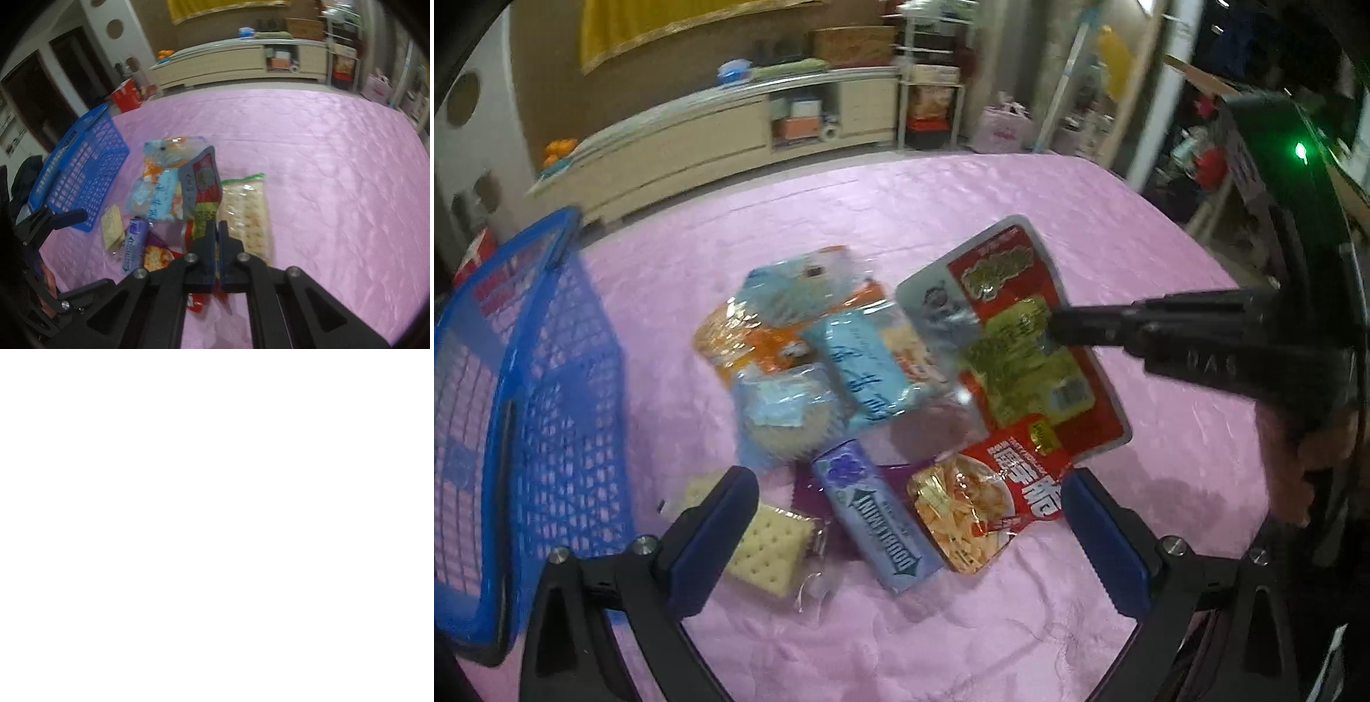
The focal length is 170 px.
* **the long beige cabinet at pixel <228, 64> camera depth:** 118 cm
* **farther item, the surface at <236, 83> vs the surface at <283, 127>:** the surface at <236, 83>
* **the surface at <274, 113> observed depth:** 29 cm
